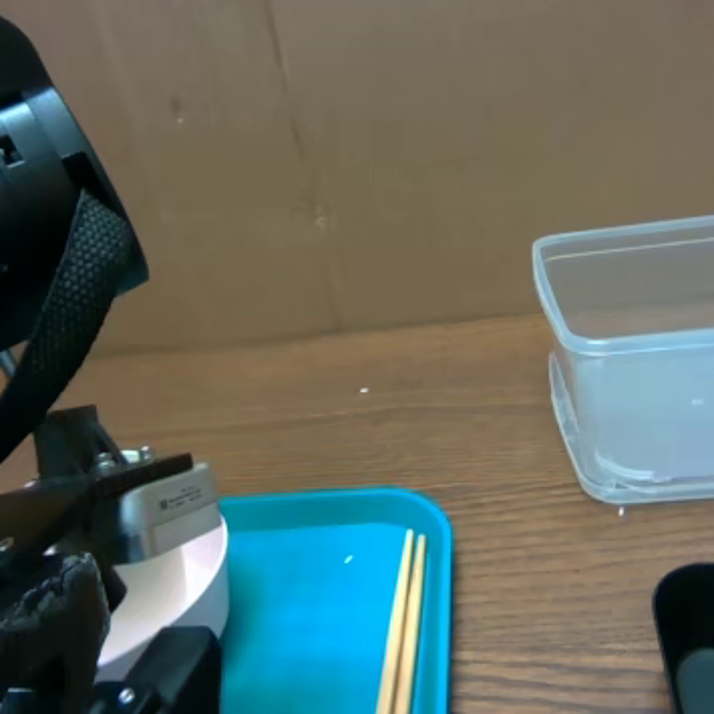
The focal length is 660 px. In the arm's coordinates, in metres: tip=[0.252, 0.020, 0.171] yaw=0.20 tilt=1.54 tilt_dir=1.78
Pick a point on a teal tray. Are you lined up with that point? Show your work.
Teal tray: pixel (318, 542)
Going straight down, the gripper lands: below the picture
Gap right in the picture ≈ -0.083 m
Gap up in the picture ≈ 0.218 m
Picture right, in the arm's axes = (cos(yaw), sin(yaw)) = (cos(0.20), sin(0.20)) = (0.980, 0.199)
Picture up, in the arm's axes = (-sin(yaw), cos(yaw)) = (-0.199, 0.980)
Move = gap right × picture right + gap up × picture up = -0.083 × (0.980, 0.199) + 0.218 × (-0.199, 0.980) = (-0.125, 0.197) m
Target = tip + move = (0.252, 0.020) + (-0.125, 0.197) = (0.127, 0.217) m
Length of the move = √((-0.125)² + 0.197²) = 0.233 m
Lined up (within 0.02 m)? 0.233 ≥ 0.02, so no
